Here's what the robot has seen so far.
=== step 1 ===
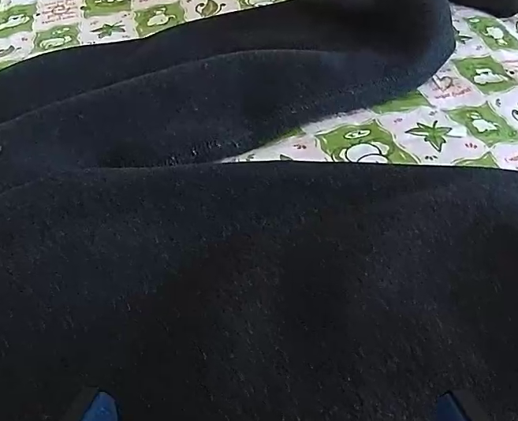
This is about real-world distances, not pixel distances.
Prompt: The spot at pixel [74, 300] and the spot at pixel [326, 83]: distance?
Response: The straight-line distance between the spot at pixel [74, 300] and the spot at pixel [326, 83] is 6.8 inches.

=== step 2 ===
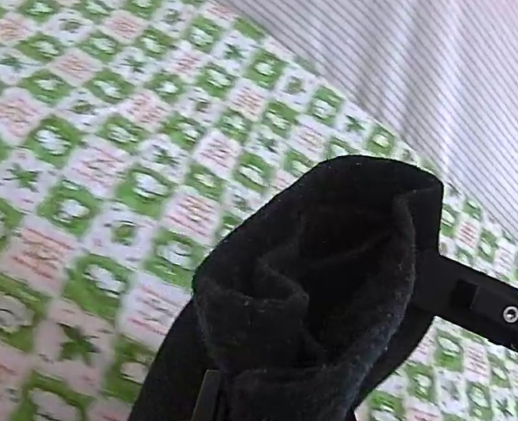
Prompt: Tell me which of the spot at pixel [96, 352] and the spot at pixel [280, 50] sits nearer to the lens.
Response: Measured from the camera, the closer of the spot at pixel [96, 352] and the spot at pixel [280, 50] is the spot at pixel [96, 352].

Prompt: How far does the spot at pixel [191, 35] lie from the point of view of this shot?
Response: Looking through the camera, the spot at pixel [191, 35] is about 19.8 inches away.

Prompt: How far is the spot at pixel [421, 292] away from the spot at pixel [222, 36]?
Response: distance from the spot at pixel [421, 292] to the spot at pixel [222, 36] is roughly 17.5 inches

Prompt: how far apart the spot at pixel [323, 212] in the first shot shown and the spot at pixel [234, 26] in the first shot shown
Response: As the crow flies, the spot at pixel [323, 212] in the first shot shown to the spot at pixel [234, 26] in the first shot shown is 7.1 inches.

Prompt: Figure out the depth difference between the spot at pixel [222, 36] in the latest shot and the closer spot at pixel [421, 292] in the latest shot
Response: The spot at pixel [222, 36] in the latest shot is more remote from the camera than the spot at pixel [421, 292] in the latest shot by 14.8 inches.

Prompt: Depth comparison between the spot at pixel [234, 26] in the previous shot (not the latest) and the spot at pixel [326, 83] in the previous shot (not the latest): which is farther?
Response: Ranking the spot at pixel [234, 26] in the previous shot (not the latest) and the spot at pixel [326, 83] in the previous shot (not the latest) by depth, the farther comes out as the spot at pixel [234, 26] in the previous shot (not the latest).

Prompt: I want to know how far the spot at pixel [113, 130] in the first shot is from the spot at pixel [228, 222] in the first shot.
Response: Straight-line distance, the spot at pixel [113, 130] in the first shot to the spot at pixel [228, 222] in the first shot: 3.5 inches.

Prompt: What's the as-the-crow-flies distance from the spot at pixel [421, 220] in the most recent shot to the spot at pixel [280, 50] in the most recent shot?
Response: The Euclidean distance from the spot at pixel [421, 220] in the most recent shot to the spot at pixel [280, 50] in the most recent shot measures 17.3 inches.

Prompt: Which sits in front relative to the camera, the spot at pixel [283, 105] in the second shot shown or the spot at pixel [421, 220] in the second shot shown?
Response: Measured from the camera, the closer of the spot at pixel [283, 105] in the second shot shown and the spot at pixel [421, 220] in the second shot shown is the spot at pixel [421, 220] in the second shot shown.

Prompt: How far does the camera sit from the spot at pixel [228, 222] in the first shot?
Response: The z-distance from the camera to the spot at pixel [228, 222] in the first shot is 7.3 inches.

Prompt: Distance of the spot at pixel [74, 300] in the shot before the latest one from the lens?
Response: Relative to the camera, the spot at pixel [74, 300] in the shot before the latest one sits at a depth of 6.5 inches.

